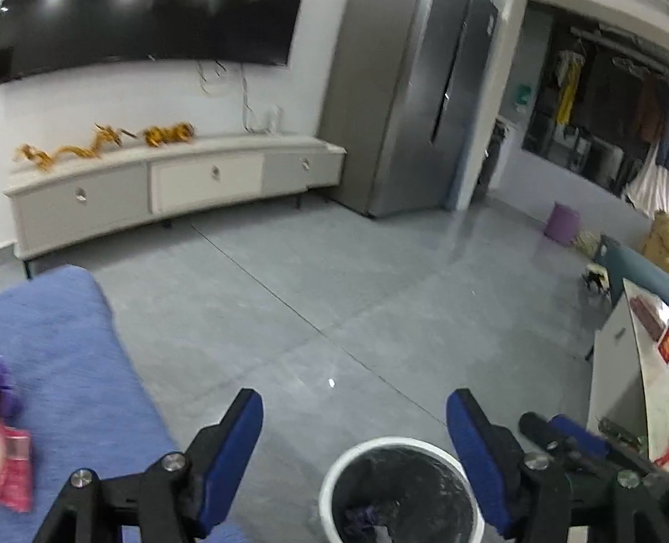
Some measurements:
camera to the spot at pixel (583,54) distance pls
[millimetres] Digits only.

2420

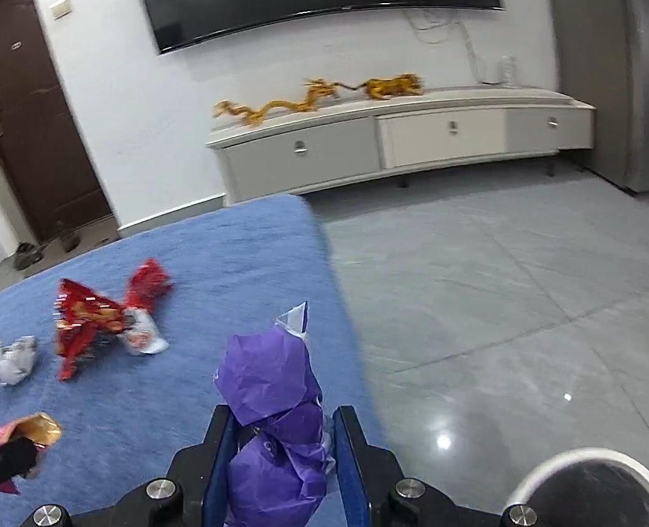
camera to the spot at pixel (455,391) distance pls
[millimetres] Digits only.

743

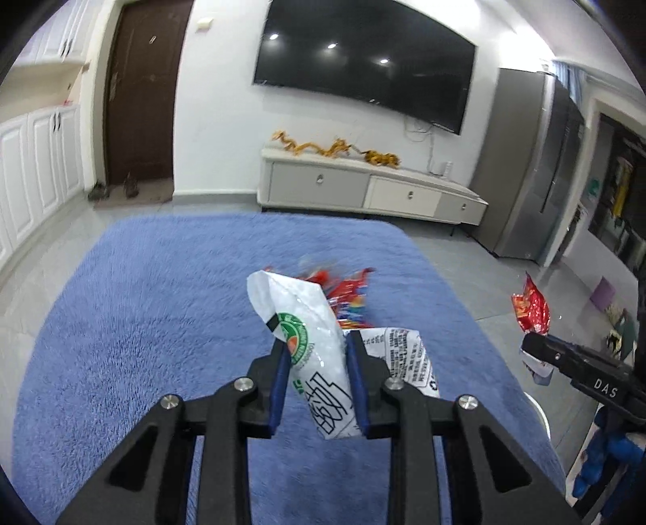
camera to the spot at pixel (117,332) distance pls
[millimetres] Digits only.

194

